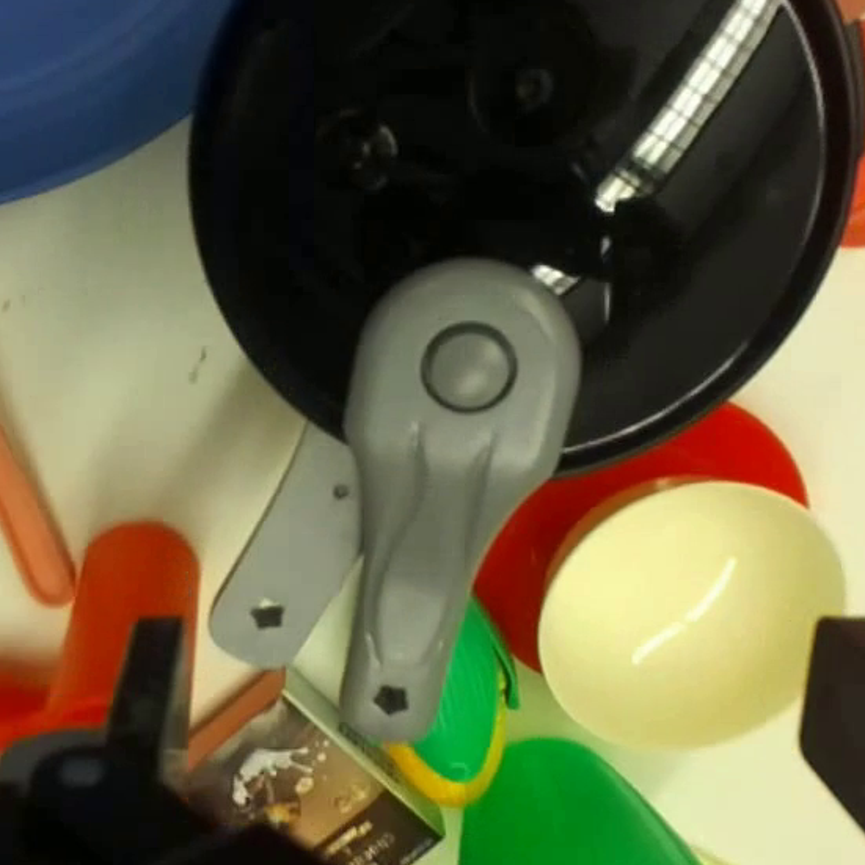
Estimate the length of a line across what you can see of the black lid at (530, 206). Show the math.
Actual size ≈ 12.3 cm
Opposite edges: (195, 206), (846, 206)
Size in pixels = 846 - 195 = 651 px
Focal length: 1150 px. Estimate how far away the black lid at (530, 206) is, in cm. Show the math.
Distance = focal length × actual size / size in pixels = 1150 × 12.3 / 651 = 21.7 cm
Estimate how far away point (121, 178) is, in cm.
30.0
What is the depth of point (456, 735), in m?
0.313
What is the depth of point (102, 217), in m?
0.304
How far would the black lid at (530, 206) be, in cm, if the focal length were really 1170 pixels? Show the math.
Distance = focal length × actual size / size in pixels = 1170 × 12.3 / 651 = 22.1 cm
